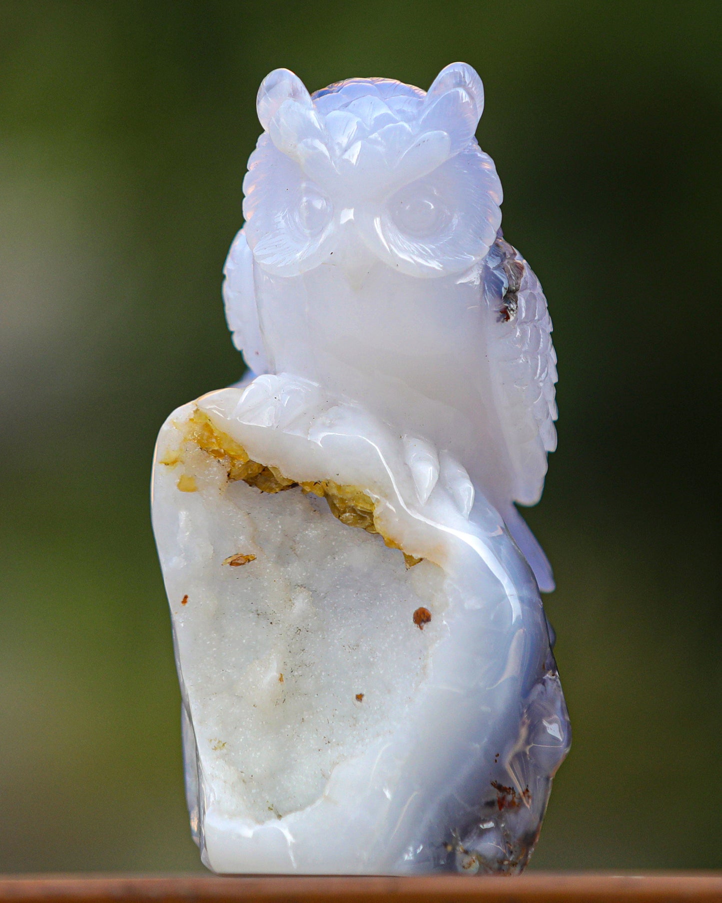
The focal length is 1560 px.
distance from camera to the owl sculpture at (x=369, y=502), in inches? 7.0 inches from the camera.
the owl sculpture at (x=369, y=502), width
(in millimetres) Just about 43 millimetres.
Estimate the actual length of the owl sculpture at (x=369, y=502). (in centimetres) It's about 9.2 centimetres long.
